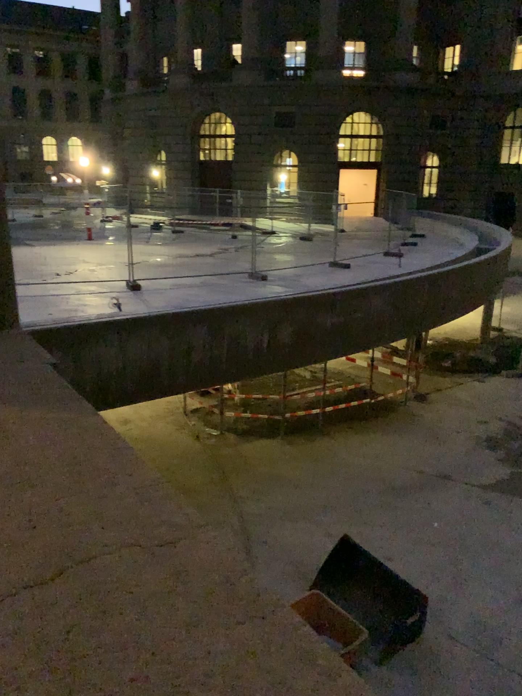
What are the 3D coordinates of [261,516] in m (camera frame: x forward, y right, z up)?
(0.91, 0.00, -0.28)

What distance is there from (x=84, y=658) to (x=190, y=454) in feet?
1.74

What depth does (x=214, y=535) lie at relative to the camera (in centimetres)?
81

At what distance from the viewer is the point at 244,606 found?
0.68 meters

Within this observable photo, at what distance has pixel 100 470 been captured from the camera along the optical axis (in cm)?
96

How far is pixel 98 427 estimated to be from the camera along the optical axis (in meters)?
1.14

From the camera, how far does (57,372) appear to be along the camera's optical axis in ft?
4.79

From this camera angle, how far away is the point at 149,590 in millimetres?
688

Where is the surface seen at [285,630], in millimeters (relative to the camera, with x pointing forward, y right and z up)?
(644, 29, -324)

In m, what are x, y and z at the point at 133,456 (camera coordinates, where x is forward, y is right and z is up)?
(1.03, -0.23, -0.21)

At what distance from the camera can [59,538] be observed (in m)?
0.78

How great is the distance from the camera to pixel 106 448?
1047mm

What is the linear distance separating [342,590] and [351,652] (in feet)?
0.27

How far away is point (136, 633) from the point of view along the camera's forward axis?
624 mm
